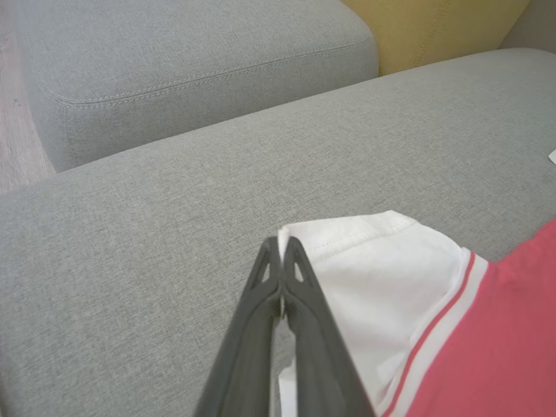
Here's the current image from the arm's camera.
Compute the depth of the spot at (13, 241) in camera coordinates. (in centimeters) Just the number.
18.5
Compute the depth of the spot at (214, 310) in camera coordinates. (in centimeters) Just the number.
16.2
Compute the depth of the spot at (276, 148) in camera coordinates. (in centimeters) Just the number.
25.5
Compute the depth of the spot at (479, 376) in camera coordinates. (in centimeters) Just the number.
15.0
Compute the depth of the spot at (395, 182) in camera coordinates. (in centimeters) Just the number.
23.2
